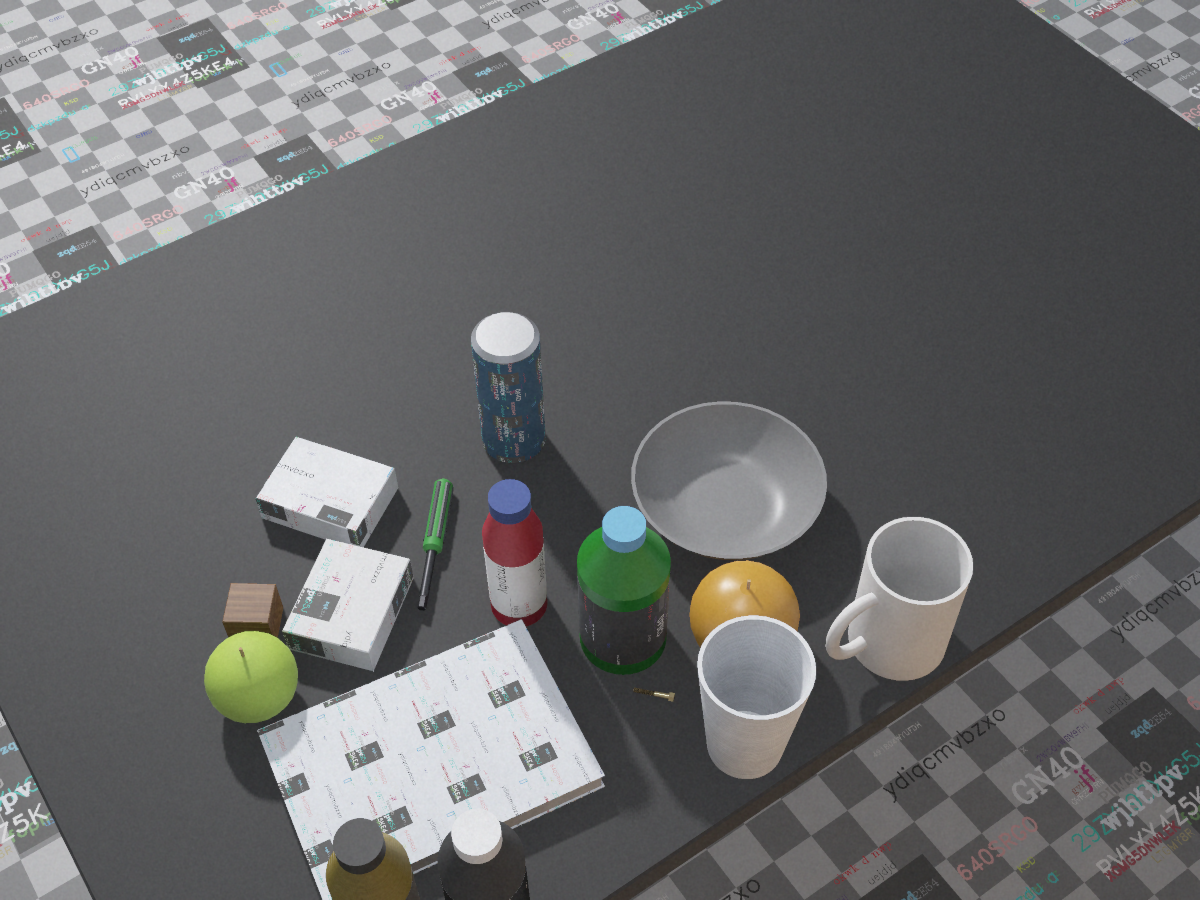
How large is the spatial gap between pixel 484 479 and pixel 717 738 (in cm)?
32.1

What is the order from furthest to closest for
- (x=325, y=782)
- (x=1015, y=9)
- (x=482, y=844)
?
(x=1015, y=9) > (x=325, y=782) > (x=482, y=844)

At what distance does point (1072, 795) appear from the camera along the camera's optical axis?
174.0 cm

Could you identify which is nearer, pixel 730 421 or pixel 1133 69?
pixel 730 421

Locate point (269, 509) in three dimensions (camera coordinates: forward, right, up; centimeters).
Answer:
(119.9, -26.3, -4.7)

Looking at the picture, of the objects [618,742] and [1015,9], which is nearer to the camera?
[618,742]

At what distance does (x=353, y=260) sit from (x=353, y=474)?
0.890 ft

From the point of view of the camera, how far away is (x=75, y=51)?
2.586 metres

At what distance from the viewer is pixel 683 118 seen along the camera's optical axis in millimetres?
1512

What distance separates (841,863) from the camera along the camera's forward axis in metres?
1.692

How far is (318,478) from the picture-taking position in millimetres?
1205

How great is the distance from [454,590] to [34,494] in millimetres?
362

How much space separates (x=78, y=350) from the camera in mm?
1328

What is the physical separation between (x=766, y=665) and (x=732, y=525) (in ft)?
0.566

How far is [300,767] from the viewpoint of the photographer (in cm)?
106.3

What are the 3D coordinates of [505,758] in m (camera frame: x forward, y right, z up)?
(1.066, -0.067, -0.218)

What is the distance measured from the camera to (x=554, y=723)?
3.551 feet
